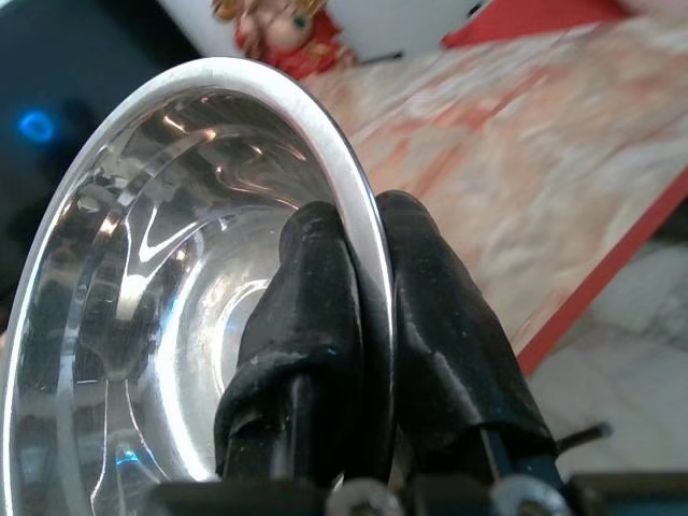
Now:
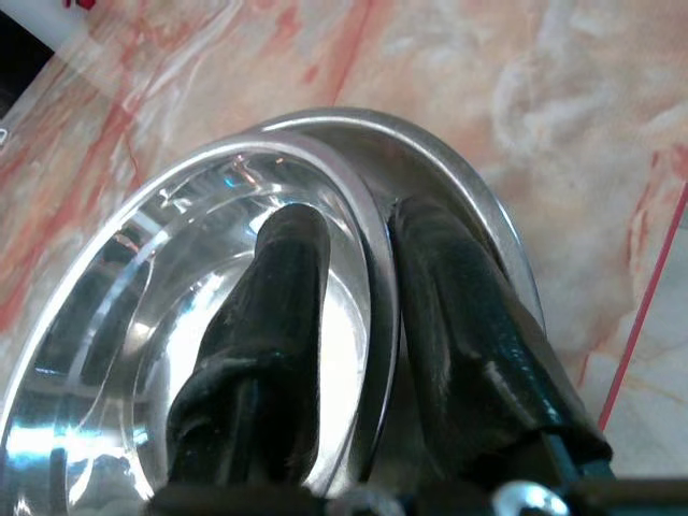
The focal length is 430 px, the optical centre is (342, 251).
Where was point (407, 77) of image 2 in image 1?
[455, 211]
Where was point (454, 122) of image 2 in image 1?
[467, 246]
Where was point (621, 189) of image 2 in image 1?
[528, 306]
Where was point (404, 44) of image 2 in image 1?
[461, 188]
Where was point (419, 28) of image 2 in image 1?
[473, 180]
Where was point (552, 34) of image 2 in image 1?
[537, 207]
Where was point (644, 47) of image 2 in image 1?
[575, 229]
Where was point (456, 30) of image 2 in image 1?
[491, 188]
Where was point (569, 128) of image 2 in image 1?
[520, 265]
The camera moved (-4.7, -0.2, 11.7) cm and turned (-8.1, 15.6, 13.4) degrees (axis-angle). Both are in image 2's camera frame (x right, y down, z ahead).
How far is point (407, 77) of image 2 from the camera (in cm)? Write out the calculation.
Match in image 1: (455, 211)
Lens distortion: small
Corrected for the turn = (455, 211) rotated by (8.1, -15.6, -13.4) degrees = (318, 139)
Shift in x = 318 - 407 = -89 px
Pixels from centre = 318 - 342 = -24 px
Depth = (focal length * move right - pixels from centre * move ahead) / shift = (430 * (-4.7) - (-24) * 11.7) / (-89) = (-2021 - (-280.8)) / (-89) = -1740.2 / (-89) = 19.6 cm
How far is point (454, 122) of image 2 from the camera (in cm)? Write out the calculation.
Match in image 1: (467, 246)
Lens distortion: small
Corrected for the turn = (467, 246) rotated by (8.1, -15.6, -13.4) degrees = (337, 171)
Shift in x = 337 - 454 = -117 px
Pixels from centre = 337 - 342 = -5 px
Depth = (focal length * move right - pixels from centre * move ahead) / shift = (430 * (-4.7) - (-5) * 11.7) / (-117) = (-2021 - (-58.5)) / (-117) = -1962.5 / (-117) = 16.8 cm
